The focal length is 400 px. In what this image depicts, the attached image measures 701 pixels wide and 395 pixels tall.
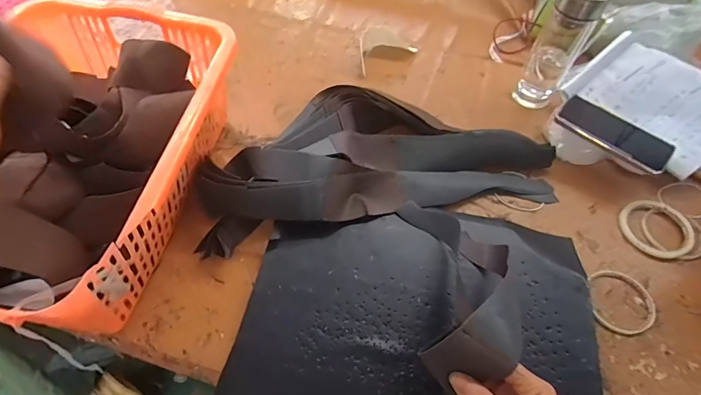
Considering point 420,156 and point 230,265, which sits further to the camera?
point 420,156

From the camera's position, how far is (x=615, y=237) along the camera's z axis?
57.0 centimetres

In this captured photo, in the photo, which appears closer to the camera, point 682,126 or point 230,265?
point 230,265

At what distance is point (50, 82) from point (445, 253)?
44.9 cm

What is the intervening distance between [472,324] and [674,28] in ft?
2.193

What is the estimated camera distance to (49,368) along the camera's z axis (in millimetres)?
807

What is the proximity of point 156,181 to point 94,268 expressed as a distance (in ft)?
0.335

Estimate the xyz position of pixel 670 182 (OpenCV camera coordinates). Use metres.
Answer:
(0.490, -0.021, 0.622)

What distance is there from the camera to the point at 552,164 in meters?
0.646

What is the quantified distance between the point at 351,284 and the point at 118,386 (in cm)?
74.1

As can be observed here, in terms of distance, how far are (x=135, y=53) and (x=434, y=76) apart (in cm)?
50.5

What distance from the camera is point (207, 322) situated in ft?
1.546

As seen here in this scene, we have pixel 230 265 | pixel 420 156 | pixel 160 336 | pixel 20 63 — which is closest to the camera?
pixel 20 63

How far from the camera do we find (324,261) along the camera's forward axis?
50.6cm

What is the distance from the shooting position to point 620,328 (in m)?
0.494

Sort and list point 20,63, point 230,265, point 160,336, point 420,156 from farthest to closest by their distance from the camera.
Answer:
point 420,156, point 230,265, point 160,336, point 20,63

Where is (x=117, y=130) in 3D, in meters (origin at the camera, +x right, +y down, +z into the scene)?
(-0.256, -0.072, 0.433)

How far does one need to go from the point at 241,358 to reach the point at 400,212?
0.904 feet

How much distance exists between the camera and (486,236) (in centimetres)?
53.6

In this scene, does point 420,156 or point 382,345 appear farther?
point 420,156

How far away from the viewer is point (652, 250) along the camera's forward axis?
0.558 meters

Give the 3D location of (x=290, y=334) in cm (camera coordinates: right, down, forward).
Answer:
(-7.0, 16.0, 45.2)

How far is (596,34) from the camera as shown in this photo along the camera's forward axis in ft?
2.645
